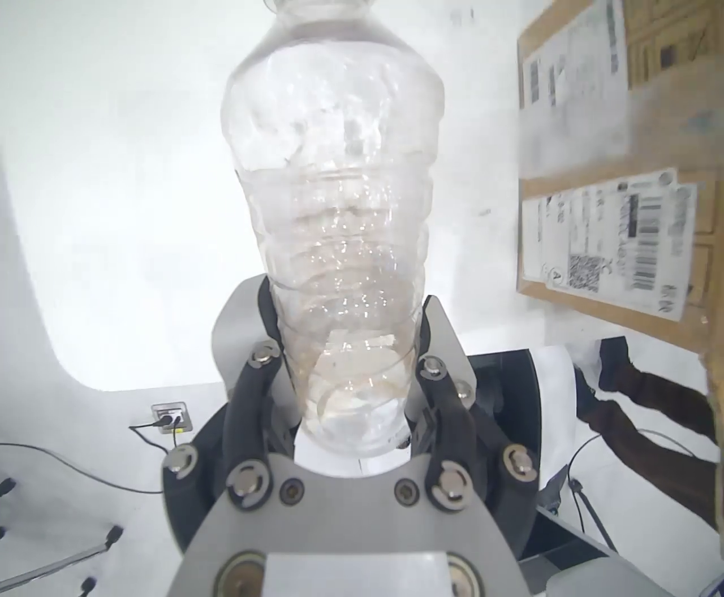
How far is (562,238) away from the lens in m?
0.210

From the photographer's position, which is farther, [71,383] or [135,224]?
[71,383]

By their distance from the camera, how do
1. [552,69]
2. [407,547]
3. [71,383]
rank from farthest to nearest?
[71,383] > [552,69] > [407,547]

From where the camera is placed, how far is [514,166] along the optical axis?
0.248m

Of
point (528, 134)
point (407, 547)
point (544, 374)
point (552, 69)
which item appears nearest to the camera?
point (407, 547)

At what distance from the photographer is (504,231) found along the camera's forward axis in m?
0.262

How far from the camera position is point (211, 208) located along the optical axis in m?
0.230

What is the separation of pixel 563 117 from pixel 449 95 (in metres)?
0.092

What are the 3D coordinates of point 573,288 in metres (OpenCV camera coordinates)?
(0.176, -0.010, 0.208)

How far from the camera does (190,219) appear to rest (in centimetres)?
23.0

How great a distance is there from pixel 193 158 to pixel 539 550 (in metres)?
1.031

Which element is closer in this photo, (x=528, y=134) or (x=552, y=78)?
(x=552, y=78)

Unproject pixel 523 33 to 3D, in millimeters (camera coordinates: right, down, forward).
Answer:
(148, -232, 211)

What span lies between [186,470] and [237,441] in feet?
0.049

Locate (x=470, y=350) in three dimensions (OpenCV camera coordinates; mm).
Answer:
(128, 53, 291)

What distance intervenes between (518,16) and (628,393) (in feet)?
4.353

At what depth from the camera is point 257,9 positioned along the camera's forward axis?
19.5cm

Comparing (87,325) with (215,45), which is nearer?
(215,45)

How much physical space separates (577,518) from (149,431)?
2056 millimetres

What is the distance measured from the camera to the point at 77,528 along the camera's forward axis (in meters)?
0.950

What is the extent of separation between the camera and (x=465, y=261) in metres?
0.266

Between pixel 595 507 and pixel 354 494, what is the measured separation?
6.687ft

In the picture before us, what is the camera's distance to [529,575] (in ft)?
1.864
